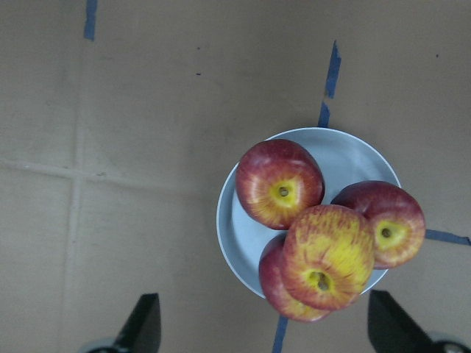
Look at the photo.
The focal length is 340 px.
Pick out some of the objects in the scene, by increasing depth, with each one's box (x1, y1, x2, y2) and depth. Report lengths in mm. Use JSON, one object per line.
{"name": "red apple", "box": [280, 204, 374, 310], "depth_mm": 230}
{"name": "red apple", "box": [236, 139, 325, 229], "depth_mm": 275}
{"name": "red apple", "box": [332, 181, 426, 269], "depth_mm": 280}
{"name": "red apple", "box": [259, 235, 330, 322], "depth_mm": 301}
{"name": "blue tape strip", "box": [84, 0, 98, 41], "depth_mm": 324}
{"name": "blue tape strip", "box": [325, 40, 341, 99], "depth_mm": 328}
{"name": "blue tape strip", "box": [318, 101, 330, 128], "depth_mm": 337}
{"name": "light blue bowl", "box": [216, 127, 400, 298], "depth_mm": 338}
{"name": "blue tape strip", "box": [425, 229, 471, 246], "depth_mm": 355}
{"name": "blue tape strip", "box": [272, 315, 288, 353], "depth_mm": 373}

